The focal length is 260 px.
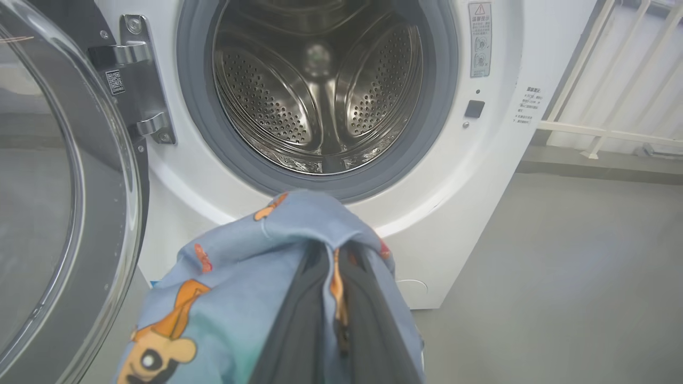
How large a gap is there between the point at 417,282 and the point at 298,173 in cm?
31.2

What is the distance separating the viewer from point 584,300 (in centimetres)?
65.6

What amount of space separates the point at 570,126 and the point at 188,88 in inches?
67.71

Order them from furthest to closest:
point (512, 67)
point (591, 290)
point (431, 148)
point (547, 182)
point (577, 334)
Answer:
1. point (547, 182)
2. point (591, 290)
3. point (577, 334)
4. point (431, 148)
5. point (512, 67)

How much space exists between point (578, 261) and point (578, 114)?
0.924 meters

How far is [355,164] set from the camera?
405 millimetres

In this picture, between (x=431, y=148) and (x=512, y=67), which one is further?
(x=431, y=148)

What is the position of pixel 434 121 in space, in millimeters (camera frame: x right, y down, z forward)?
(124, -84, 337)

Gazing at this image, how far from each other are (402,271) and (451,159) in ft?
0.745

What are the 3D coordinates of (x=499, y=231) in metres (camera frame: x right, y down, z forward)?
(0.537, 0.149, 0.864)

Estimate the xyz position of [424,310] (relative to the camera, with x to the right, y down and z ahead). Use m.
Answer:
(0.196, 0.279, 0.591)

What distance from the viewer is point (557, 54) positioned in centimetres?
28.6

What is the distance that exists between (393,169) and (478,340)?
0.442 metres

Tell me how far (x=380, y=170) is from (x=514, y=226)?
0.773 m

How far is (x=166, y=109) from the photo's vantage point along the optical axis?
0.296 metres

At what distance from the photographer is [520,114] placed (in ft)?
1.065

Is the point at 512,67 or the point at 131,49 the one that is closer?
the point at 131,49

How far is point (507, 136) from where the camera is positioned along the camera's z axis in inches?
13.38

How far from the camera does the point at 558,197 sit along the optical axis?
1.103 m

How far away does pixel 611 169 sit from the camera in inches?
51.06

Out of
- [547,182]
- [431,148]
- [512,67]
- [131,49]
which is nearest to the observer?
[131,49]

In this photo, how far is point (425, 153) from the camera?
368mm

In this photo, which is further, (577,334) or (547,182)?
(547,182)
